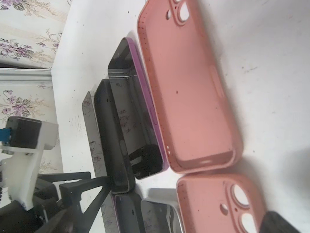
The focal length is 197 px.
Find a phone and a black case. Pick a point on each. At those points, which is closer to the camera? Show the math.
Phone: pixel (90, 129), depth ≈ 36.6 cm
Black case: pixel (113, 129), depth ≈ 27.8 cm
Compare the depths: 27.8 < 36.6
Closer to the camera: black case
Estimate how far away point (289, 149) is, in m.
0.107
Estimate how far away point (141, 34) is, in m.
0.206
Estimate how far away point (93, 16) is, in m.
0.333
